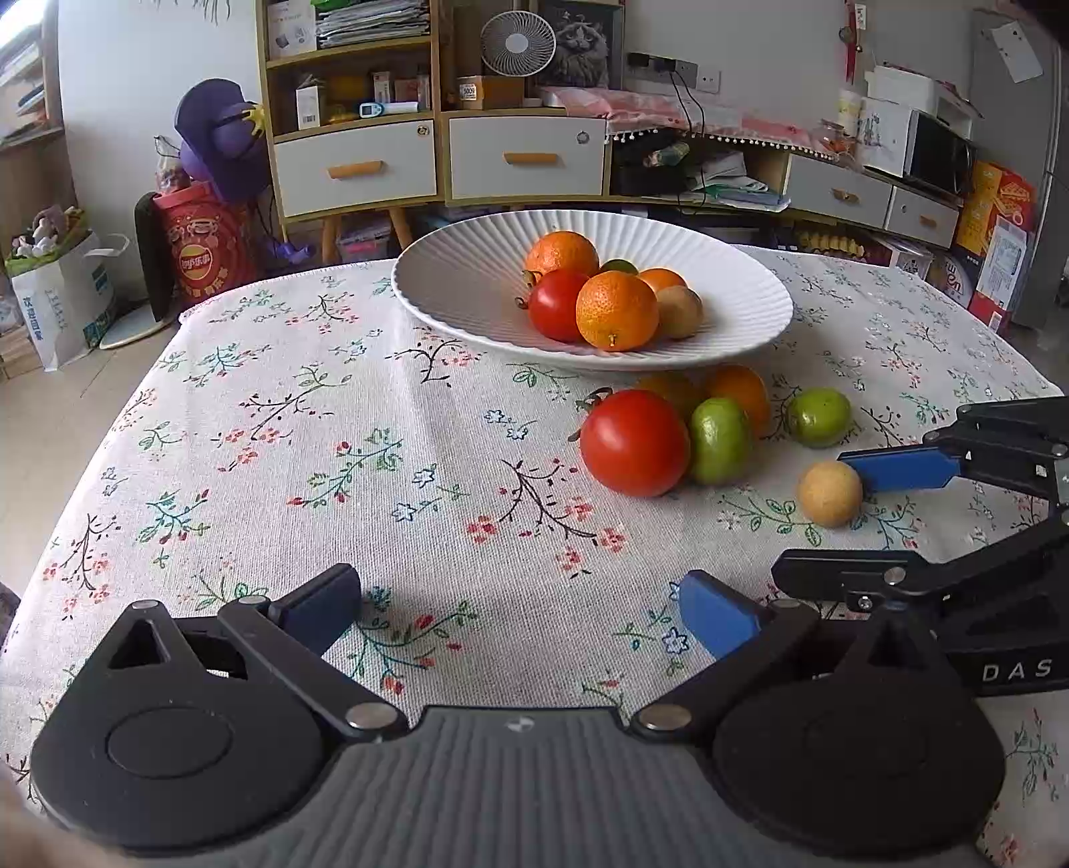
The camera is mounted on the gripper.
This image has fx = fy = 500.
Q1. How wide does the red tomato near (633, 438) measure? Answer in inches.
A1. Around 1.5 inches across.

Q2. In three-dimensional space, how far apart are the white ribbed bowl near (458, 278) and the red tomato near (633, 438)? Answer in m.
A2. ~0.147 meters

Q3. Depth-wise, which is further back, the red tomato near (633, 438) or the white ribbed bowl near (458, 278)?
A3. The farther one is the white ribbed bowl.

